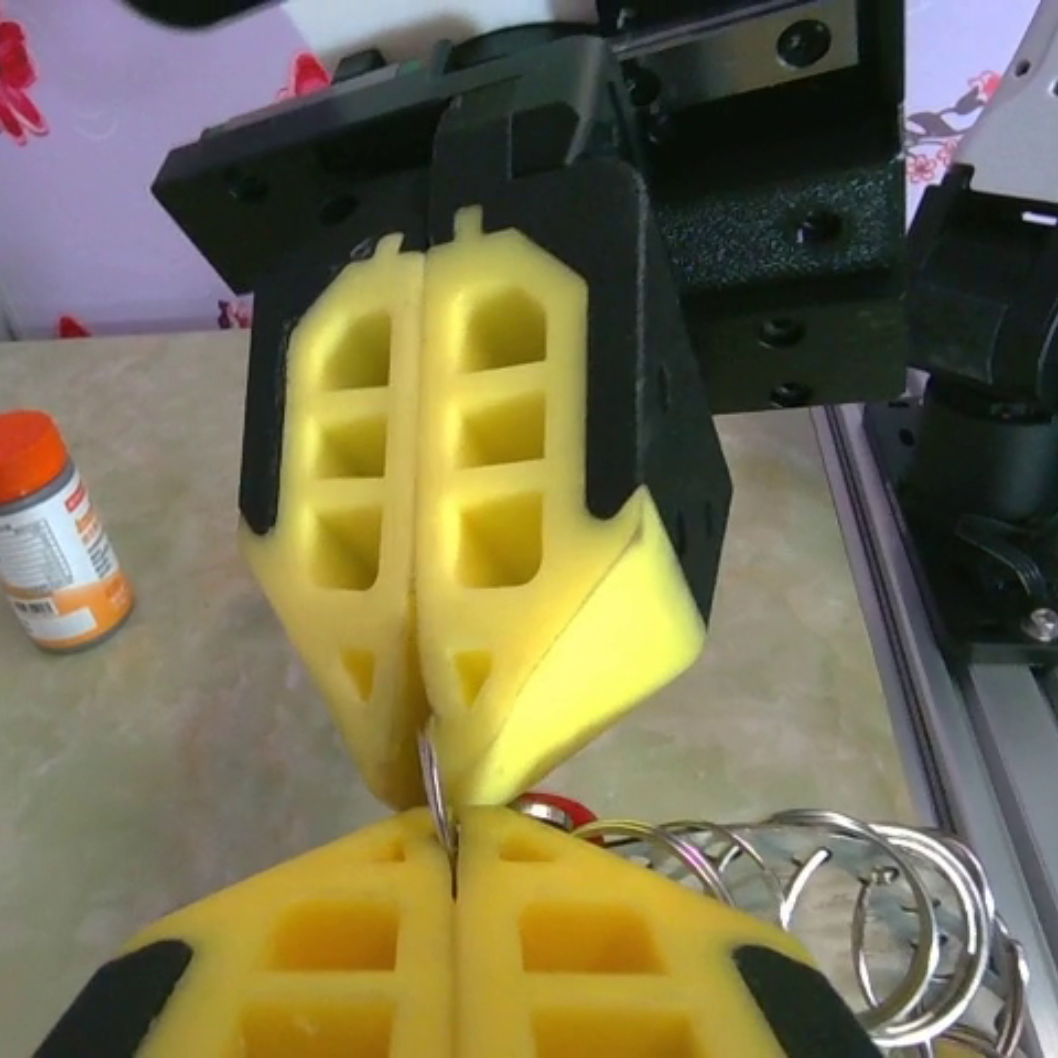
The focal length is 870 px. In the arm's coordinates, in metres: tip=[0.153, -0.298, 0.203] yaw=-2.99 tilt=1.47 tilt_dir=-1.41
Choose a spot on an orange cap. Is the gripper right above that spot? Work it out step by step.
Orange cap: at (3, 457)
Spot straight below the gripper: (457, 799)
Error right in the picture: about -0.210 m
Error up in the picture: about 0.255 m
Picture right, in the arm's axes = (cos(yaw), sin(yaw)) = (cos(-2.99), sin(-2.99)) = (-0.989, -0.151)
Picture up, in the arm's axes = (-sin(yaw), cos(yaw)) = (0.151, -0.989)
Move = error right * picture right + error up * picture up = -0.210 * (-0.989, -0.151) + 0.255 * (0.151, -0.989) = (0.246, -0.220) m
New position = tip + move = (0.153, -0.298) + (0.246, -0.220) = (0.399, -0.518) m
Length of the move = sqrt(0.246^2 + (-0.220)^2) = 0.330 m
Lined up (within 0.02 m)? 0.330 >= 0.02, so no
